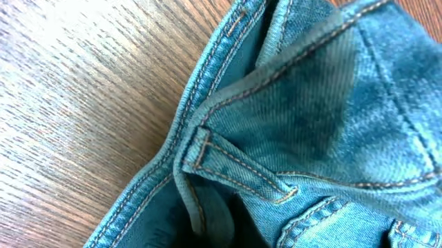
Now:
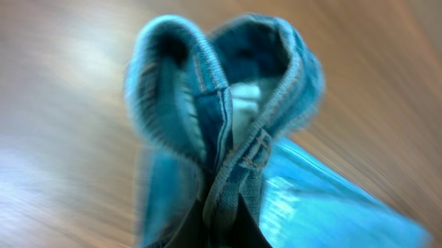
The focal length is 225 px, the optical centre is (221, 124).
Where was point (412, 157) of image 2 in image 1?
out of view
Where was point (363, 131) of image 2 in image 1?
out of view
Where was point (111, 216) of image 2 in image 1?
out of view
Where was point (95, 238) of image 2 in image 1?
out of view
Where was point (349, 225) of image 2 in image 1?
out of view
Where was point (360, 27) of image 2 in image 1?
out of view
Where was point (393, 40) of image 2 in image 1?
out of view
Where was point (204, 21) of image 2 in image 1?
out of view
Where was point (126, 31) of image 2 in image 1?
out of view
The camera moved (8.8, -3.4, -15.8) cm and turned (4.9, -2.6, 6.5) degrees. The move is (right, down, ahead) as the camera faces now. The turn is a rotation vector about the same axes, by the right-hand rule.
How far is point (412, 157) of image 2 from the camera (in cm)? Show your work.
Match in image 1: out of view, so can't triangulate
Depth ≈ 38.0 cm
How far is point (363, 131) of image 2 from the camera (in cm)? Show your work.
Match in image 1: out of view, so can't triangulate
Depth ≈ 34.0 cm
